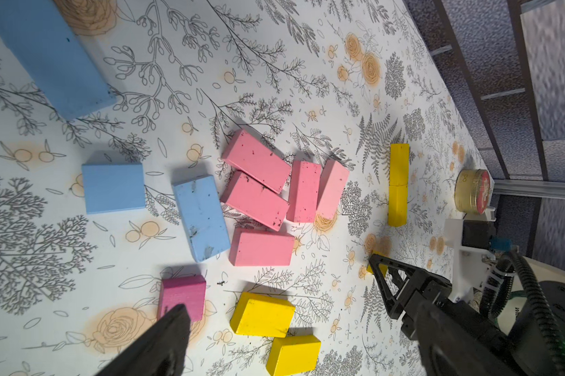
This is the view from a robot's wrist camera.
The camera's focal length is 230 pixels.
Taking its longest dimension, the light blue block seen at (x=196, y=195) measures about 5.9 centimetres.
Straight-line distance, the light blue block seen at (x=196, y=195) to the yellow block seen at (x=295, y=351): 19.1 centimetres.
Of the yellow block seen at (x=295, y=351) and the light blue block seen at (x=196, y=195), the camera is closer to the light blue block.
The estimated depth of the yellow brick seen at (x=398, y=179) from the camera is 35.1 centimetres.
